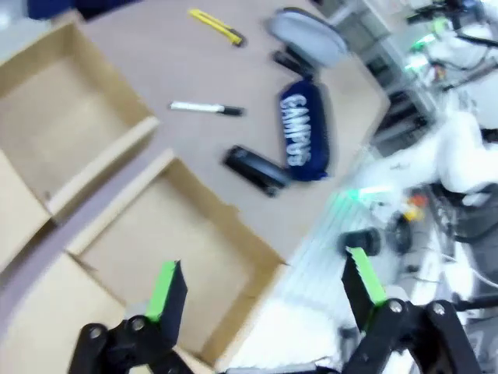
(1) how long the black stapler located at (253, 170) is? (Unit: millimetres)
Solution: Along its longest axis, the black stapler located at (253, 170) measures 113 millimetres.
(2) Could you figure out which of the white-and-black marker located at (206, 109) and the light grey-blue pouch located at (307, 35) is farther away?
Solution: Between the light grey-blue pouch located at (307, 35) and the white-and-black marker located at (206, 109), the one that lies farther from the camera is the light grey-blue pouch.
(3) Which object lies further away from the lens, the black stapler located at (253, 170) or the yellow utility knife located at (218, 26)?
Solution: Measured from the camera, the farther of the black stapler located at (253, 170) and the yellow utility knife located at (218, 26) is the yellow utility knife.
